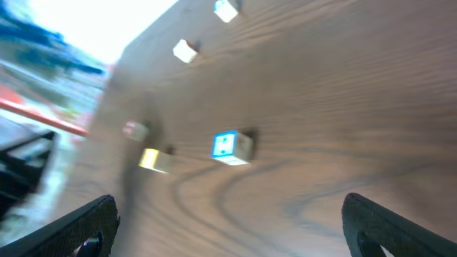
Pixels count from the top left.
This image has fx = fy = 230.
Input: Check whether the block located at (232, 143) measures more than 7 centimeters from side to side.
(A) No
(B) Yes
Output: A
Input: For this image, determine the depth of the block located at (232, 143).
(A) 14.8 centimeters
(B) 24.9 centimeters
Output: B
